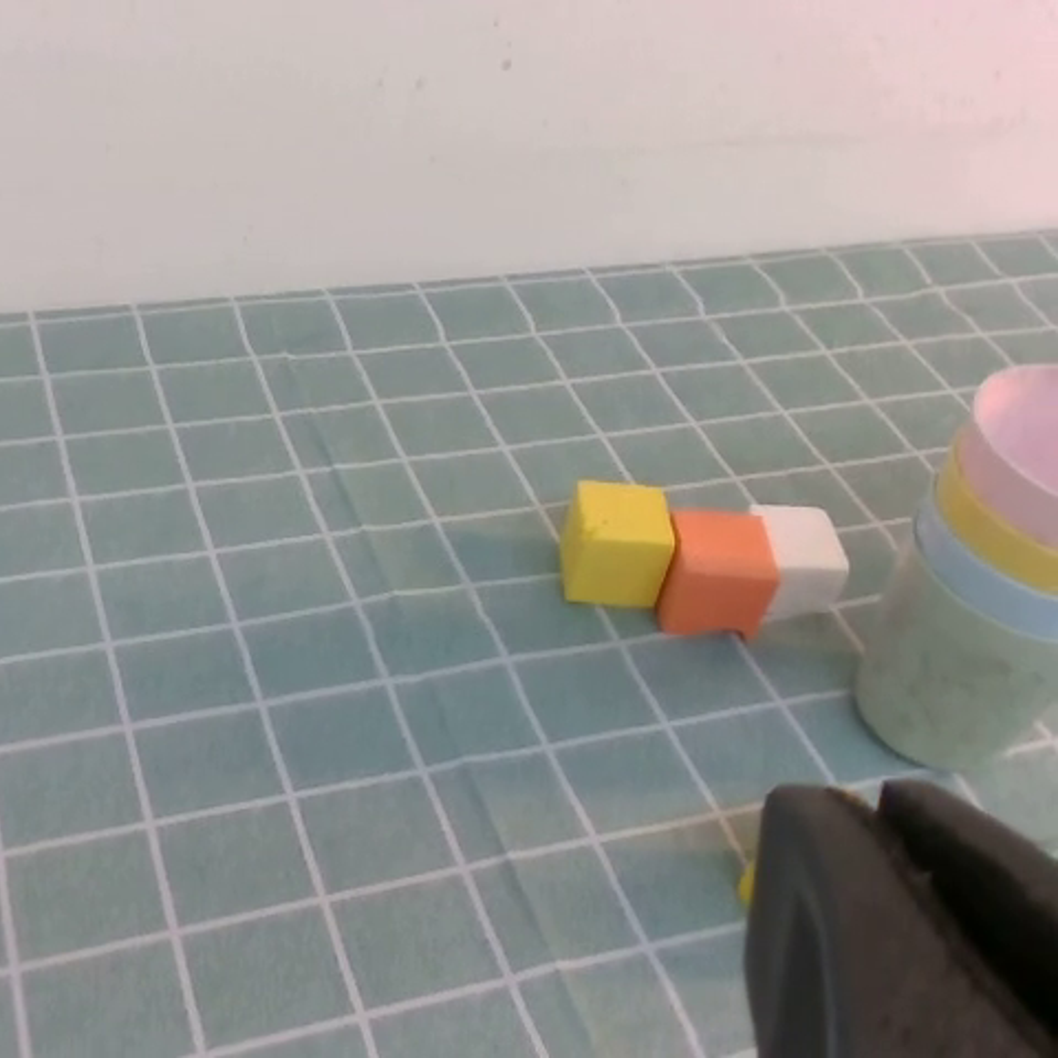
Q: In which direction, rightward or leftward from the camera, would a sideways sweep of the white block at (810, 556) bring it into contact with the yellow block at (620, 538)?
A: leftward
B: rightward
A: A
Q: From the camera, which is not to the left of the other, the white block at (810, 556) or the pink cup at (1010, 439)?
A: the pink cup
B: the white block
A: A
Q: Poking the pink cup at (1010, 439) so it drifts away from the yellow block at (620, 538): right or left side, as the camera sees it?
A: right
B: left
A: B
